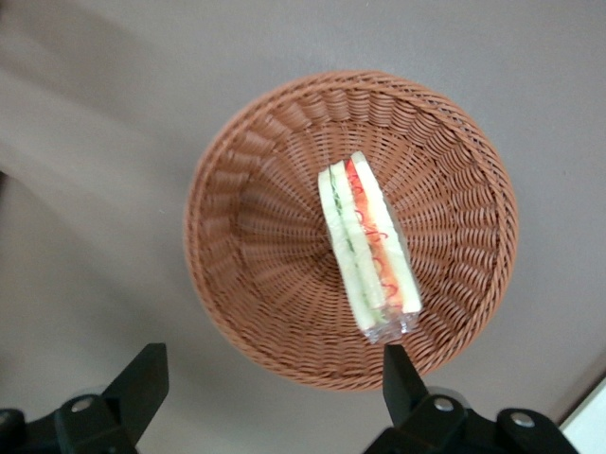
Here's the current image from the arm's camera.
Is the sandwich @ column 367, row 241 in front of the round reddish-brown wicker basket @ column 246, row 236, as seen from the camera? yes
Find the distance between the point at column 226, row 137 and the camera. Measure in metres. Close to 0.315 m.
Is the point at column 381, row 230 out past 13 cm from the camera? yes
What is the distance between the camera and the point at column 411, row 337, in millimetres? Roughly 363 mm from the viewpoint.
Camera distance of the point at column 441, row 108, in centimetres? It's 29.1 cm away.
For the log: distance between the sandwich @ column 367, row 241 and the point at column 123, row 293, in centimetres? My estimate is 29.7 cm.
